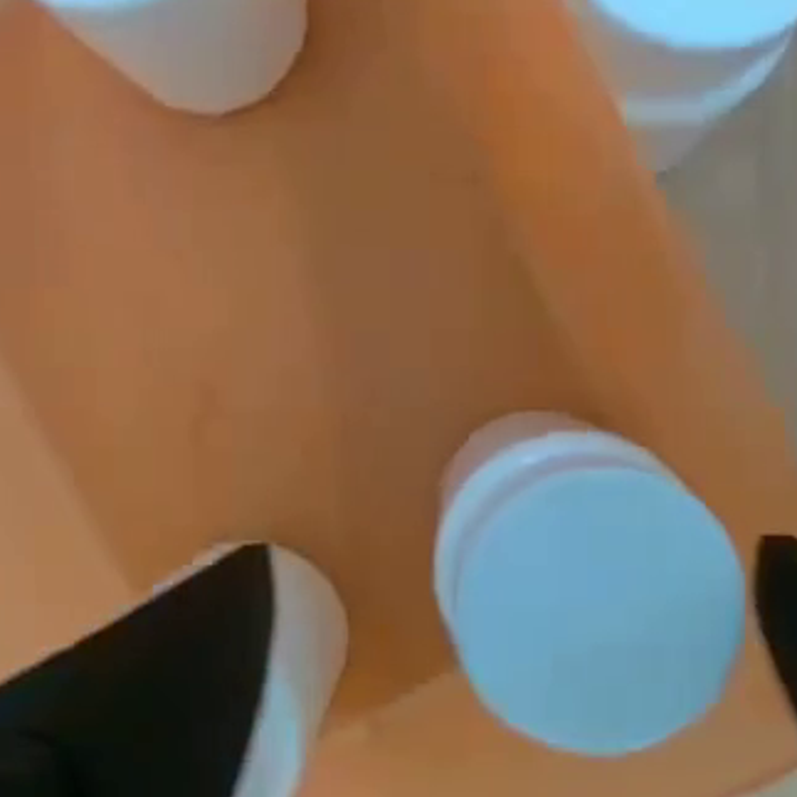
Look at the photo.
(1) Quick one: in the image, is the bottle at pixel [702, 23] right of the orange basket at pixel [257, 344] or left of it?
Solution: Right
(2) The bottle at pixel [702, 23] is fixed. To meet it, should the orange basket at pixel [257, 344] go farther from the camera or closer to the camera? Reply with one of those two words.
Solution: Closer
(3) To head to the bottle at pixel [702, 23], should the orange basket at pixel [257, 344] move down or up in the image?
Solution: Up
